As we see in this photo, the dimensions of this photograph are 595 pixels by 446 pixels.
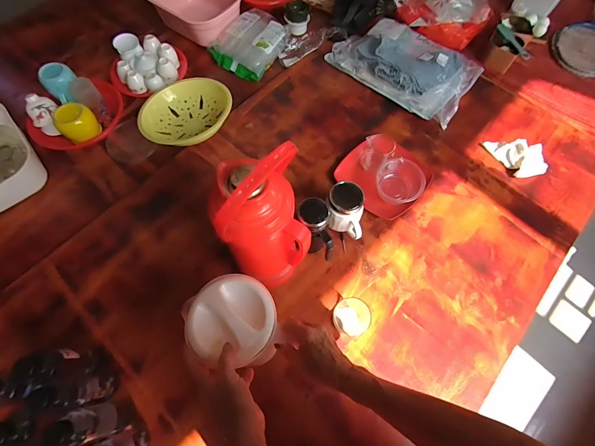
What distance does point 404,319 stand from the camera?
653 mm

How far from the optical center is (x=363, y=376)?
1.231 ft

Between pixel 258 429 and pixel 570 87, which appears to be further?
pixel 570 87

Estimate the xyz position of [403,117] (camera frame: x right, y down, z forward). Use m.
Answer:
(0.298, -0.295, 0.851)

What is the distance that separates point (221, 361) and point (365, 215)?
49.2 cm

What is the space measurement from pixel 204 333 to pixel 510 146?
840 mm

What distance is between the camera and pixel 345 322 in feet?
2.089

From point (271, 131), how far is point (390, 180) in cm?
35.3

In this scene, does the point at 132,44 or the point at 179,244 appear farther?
the point at 132,44

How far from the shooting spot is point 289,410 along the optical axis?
0.596 m

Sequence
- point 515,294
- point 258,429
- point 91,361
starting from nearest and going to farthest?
1. point 258,429
2. point 91,361
3. point 515,294

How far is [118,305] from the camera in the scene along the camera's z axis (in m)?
0.663

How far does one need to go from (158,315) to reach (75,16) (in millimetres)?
1108

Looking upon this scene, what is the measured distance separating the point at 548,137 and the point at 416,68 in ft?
1.338

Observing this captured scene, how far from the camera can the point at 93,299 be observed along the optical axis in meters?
0.672

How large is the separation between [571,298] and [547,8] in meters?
1.017

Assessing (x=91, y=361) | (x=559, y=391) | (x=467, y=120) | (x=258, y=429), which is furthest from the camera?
(x=559, y=391)

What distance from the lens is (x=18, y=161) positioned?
753mm

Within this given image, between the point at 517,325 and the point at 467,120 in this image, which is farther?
the point at 467,120

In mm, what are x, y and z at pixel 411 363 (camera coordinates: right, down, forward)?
(233, 286, 620)

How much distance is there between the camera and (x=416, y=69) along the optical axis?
2.802 ft

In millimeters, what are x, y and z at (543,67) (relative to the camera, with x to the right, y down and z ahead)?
(792, -501, 979)

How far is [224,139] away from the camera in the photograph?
2.775 feet
